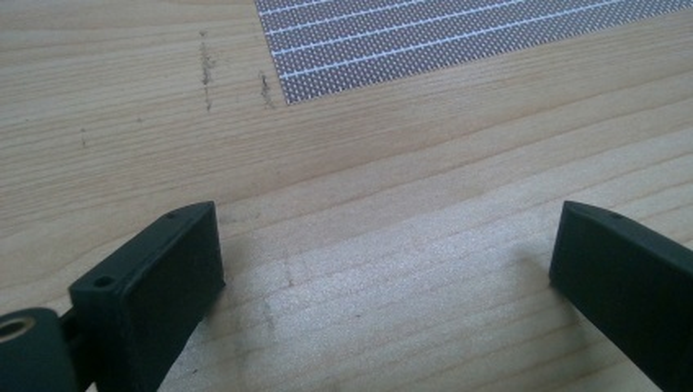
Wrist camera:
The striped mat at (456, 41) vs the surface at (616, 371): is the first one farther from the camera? Yes.
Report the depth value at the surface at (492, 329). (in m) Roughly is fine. The depth at the surface at (492, 329) is 0.10 m.
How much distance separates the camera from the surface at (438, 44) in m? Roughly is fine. The z-distance from the camera to the surface at (438, 44) is 0.14 m.
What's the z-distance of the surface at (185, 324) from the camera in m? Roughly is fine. The surface at (185, 324) is at a depth of 0.07 m.
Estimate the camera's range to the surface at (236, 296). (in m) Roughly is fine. The distance from the camera to the surface at (236, 296) comes out to 0.10 m.
